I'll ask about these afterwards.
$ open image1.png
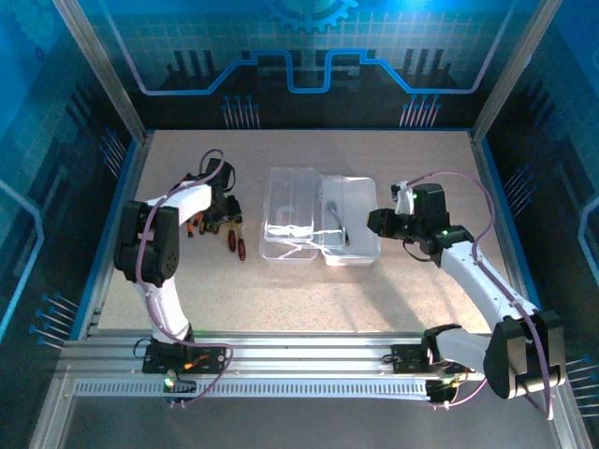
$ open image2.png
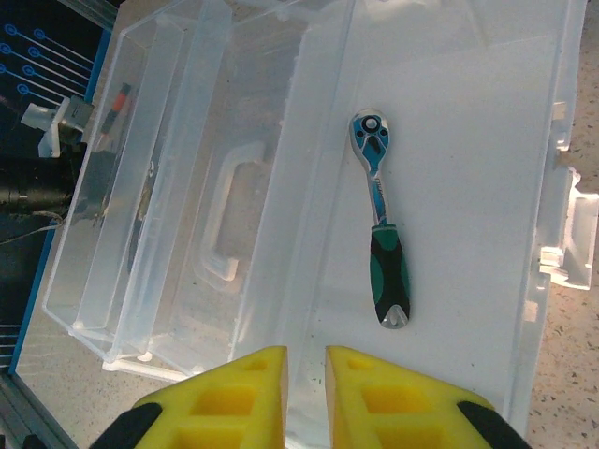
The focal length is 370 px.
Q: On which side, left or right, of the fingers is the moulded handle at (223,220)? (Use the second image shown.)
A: left
